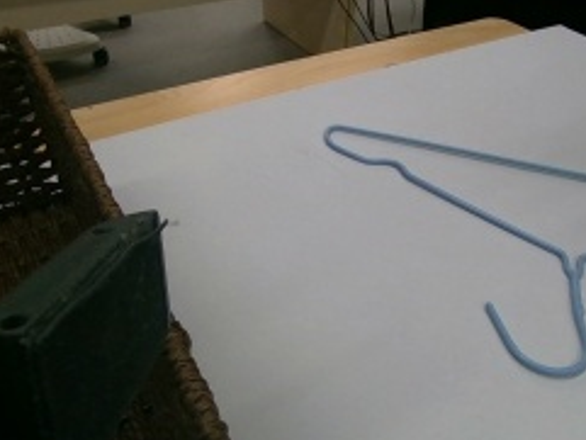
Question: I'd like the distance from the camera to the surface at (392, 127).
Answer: 18.0 inches or so.

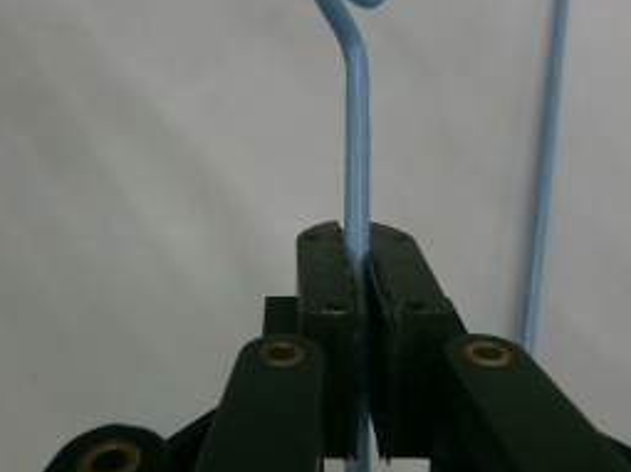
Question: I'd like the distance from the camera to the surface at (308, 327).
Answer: 2.9 inches or so.

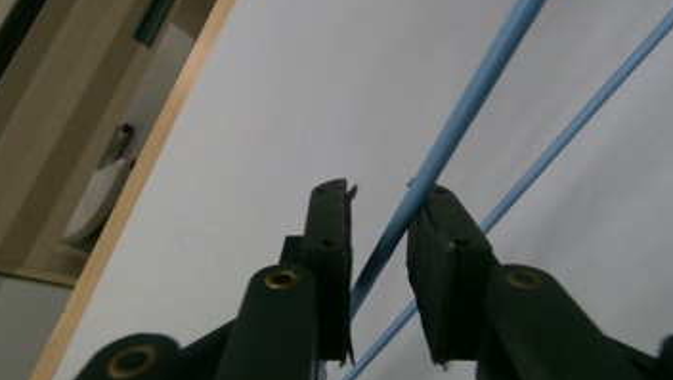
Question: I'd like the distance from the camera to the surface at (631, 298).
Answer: 5.6 inches or so.

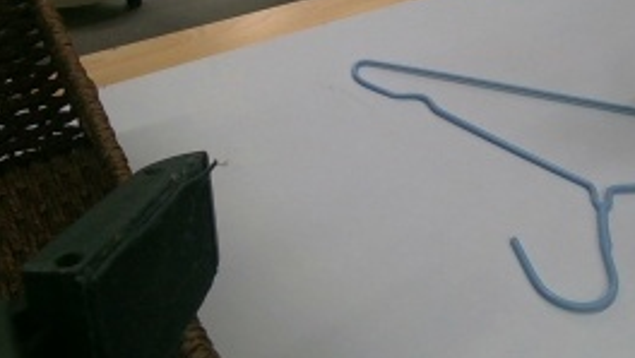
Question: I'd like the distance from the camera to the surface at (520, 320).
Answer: 10.3 inches or so.

